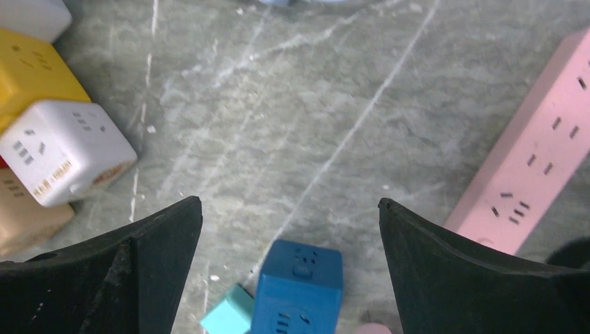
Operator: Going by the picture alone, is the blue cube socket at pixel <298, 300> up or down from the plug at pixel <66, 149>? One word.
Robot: down
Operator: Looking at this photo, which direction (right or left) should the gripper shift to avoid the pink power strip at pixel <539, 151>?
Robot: left
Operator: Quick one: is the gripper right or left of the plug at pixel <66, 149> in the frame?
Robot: right
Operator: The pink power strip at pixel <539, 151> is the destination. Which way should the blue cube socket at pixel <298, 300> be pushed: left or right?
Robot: right
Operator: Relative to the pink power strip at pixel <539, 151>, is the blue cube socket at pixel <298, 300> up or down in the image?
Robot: down
